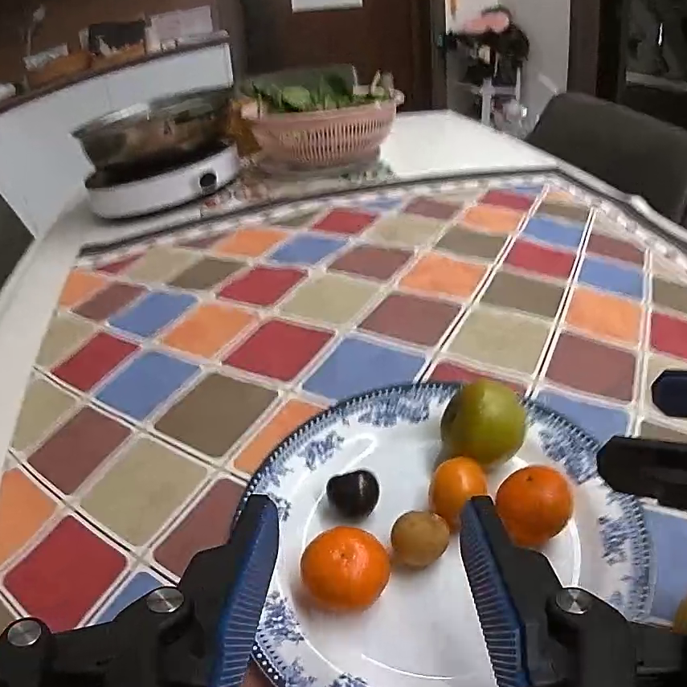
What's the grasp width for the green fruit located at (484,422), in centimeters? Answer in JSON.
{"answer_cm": 4.5}
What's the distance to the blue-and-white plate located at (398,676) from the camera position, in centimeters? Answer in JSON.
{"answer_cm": 18.9}
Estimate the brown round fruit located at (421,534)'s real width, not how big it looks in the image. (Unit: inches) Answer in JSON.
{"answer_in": 1.1}
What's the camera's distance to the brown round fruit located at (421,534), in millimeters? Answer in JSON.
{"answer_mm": 223}
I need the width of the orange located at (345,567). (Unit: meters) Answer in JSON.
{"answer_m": 0.040}
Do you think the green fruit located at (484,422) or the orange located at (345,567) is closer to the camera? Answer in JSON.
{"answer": "orange"}
